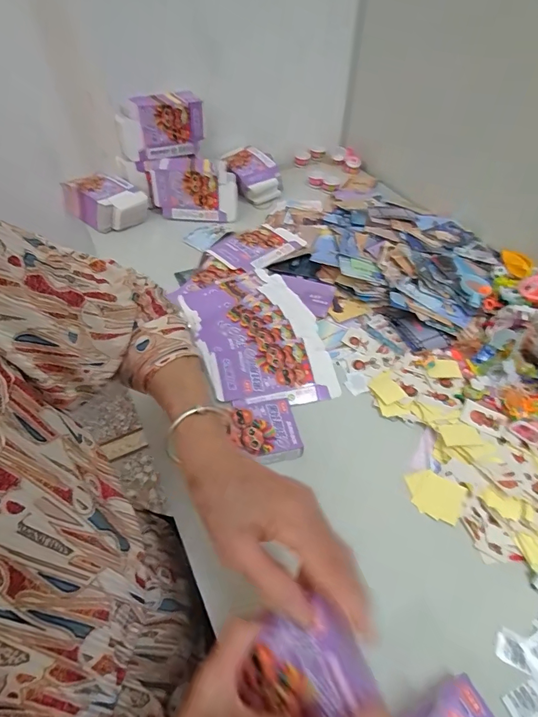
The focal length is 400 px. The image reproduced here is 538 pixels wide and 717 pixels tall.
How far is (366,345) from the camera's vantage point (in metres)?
0.541

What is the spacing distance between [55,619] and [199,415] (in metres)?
0.147

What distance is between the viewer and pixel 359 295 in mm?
591

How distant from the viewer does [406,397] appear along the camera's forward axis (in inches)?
18.70

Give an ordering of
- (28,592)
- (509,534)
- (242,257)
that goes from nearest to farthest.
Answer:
(28,592) → (509,534) → (242,257)

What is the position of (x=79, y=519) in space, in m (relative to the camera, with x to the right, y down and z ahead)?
(-0.120, 0.102, 0.255)

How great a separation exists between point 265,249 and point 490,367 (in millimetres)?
363

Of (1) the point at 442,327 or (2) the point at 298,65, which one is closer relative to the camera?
(1) the point at 442,327

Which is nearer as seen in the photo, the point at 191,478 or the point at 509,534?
the point at 191,478

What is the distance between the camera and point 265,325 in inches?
20.43

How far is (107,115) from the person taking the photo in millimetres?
858

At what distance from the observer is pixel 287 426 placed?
1.427 ft

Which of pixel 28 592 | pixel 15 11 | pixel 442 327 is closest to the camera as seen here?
pixel 28 592

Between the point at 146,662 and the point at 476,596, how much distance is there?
0.288 meters

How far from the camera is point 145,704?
1.048ft

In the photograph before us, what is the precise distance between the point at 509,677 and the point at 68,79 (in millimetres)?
1127

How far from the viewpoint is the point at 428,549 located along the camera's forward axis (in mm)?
378

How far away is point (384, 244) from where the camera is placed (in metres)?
0.641

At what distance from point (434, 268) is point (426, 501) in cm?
35.5

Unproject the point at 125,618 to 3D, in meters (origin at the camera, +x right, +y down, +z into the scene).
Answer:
(-0.102, 0.185, 0.286)

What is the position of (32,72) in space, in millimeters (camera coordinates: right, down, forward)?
(-473, -573, 805)

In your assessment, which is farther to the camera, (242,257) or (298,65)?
(298,65)

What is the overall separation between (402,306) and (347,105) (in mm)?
474
